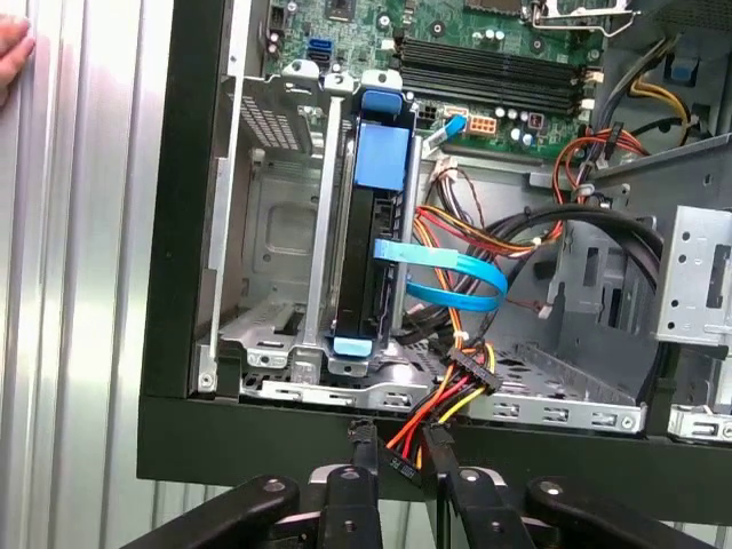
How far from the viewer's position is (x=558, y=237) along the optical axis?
31.1 centimetres

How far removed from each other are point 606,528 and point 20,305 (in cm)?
40.0

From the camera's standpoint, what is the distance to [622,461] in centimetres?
19.2

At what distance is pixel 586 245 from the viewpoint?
302 millimetres

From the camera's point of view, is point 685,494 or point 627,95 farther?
point 627,95

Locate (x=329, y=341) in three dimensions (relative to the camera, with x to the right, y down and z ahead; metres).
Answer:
(-0.016, 0.028, 0.205)

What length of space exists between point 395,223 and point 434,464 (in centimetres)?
11.1

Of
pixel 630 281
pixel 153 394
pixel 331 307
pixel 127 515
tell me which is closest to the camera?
pixel 153 394

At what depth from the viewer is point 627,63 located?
0.346m

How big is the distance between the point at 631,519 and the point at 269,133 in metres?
0.259

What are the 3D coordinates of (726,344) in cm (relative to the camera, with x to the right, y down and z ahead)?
(16.4, 2.9, 20.3)

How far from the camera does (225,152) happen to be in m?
0.181

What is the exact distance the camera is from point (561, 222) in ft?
1.019

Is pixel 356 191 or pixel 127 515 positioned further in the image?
pixel 127 515

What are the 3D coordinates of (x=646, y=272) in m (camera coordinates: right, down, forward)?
(0.148, -0.004, 0.235)

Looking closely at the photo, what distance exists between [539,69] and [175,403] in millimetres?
324

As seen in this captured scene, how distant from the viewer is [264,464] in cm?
18.3

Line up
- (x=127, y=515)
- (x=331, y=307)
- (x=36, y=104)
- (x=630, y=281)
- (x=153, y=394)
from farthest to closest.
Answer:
1. (x=127, y=515)
2. (x=36, y=104)
3. (x=630, y=281)
4. (x=331, y=307)
5. (x=153, y=394)

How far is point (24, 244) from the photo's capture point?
0.338m

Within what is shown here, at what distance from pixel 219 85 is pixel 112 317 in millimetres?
244

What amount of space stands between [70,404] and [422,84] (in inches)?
14.19

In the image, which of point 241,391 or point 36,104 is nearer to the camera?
point 241,391

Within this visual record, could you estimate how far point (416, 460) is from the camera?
0.175m
